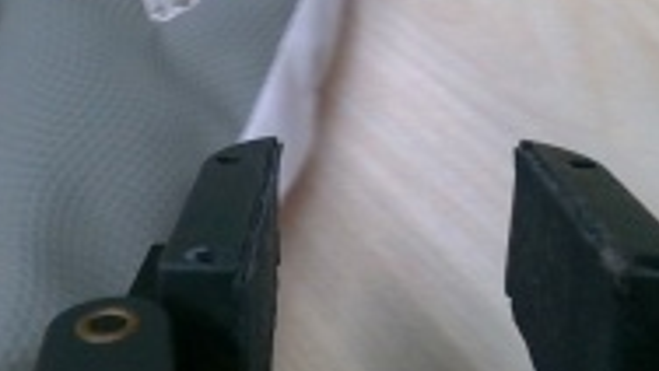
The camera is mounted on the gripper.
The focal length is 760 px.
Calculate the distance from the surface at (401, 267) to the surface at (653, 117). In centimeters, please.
6.2
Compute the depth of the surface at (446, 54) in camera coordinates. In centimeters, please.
16.5
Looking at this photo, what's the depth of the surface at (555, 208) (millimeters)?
87
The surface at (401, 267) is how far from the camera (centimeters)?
14.7
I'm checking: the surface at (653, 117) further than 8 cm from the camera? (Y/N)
Y.
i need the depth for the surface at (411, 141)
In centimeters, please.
15.7
